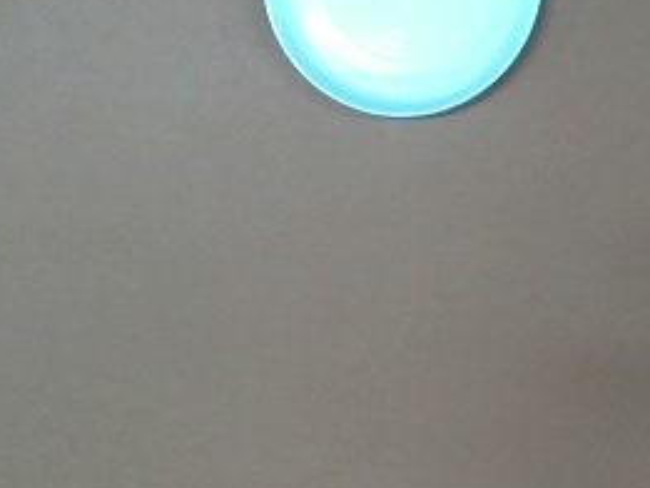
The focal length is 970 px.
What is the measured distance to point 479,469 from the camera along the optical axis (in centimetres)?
68.3

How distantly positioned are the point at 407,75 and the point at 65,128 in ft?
0.800

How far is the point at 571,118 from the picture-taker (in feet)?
2.109

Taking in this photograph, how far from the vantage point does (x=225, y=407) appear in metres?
0.711

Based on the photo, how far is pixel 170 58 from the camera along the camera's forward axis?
0.687 metres

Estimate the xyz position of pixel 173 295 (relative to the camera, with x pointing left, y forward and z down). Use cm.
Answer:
(10.5, 70.7, 3.6)

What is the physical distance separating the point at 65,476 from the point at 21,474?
1.33 inches

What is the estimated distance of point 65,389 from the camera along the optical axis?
0.730 metres

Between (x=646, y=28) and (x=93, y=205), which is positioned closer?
(x=646, y=28)

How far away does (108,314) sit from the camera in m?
0.717

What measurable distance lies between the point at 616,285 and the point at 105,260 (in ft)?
1.183

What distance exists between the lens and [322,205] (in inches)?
26.79

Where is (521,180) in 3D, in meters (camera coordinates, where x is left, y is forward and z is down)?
(-0.136, 0.654, -0.044)

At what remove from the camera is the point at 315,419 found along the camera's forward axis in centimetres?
70.0

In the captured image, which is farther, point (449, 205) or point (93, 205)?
point (93, 205)

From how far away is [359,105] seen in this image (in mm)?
653

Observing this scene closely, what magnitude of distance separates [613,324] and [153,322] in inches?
12.86

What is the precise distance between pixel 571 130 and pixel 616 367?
0.168 meters

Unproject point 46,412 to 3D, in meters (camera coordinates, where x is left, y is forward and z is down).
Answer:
(0.199, 0.735, 0.122)

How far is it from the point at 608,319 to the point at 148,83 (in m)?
0.360
